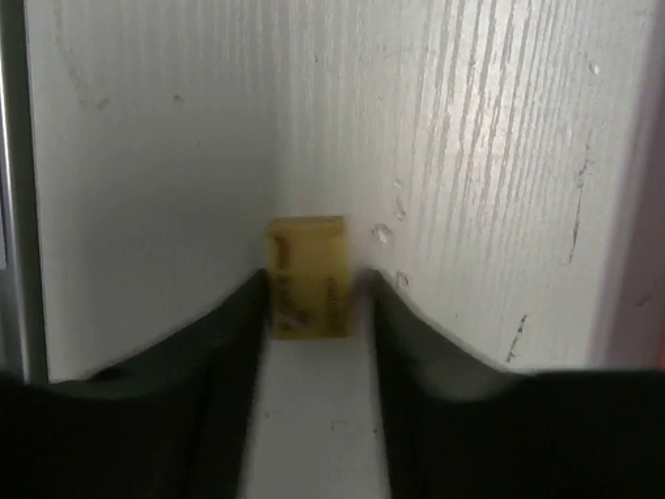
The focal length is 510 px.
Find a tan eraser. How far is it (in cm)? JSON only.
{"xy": [306, 275], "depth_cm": 13.9}
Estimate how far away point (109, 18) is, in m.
0.134
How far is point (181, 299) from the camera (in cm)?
15.1
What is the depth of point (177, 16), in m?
0.133
